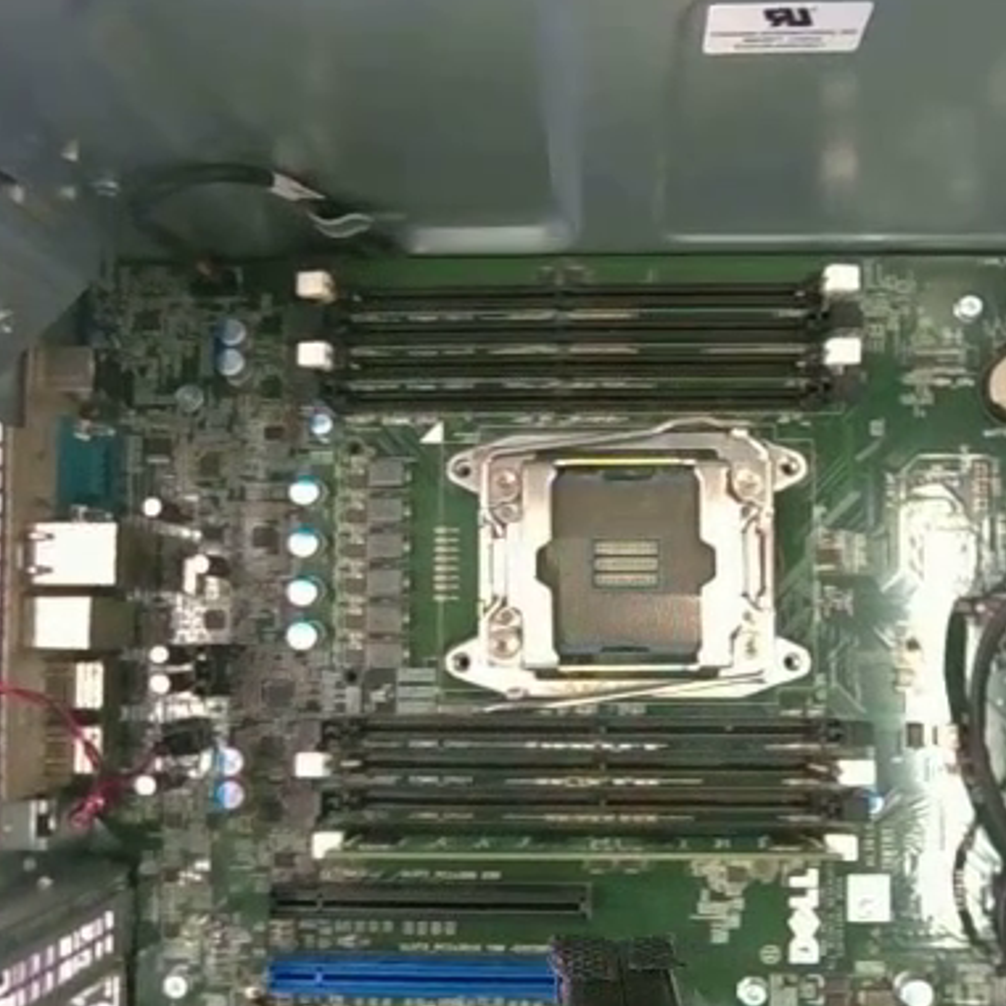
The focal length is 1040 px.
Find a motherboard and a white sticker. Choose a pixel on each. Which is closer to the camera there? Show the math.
Motherboard: at (885, 603), depth ≈ 29.8 cm
White sticker: at (788, 27), depth ≈ 19.5 cm
Compare the depths: 19.5 < 29.8
Closer to the camera: white sticker
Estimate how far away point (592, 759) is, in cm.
29.5
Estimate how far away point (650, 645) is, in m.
0.297
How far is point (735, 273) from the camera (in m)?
0.302
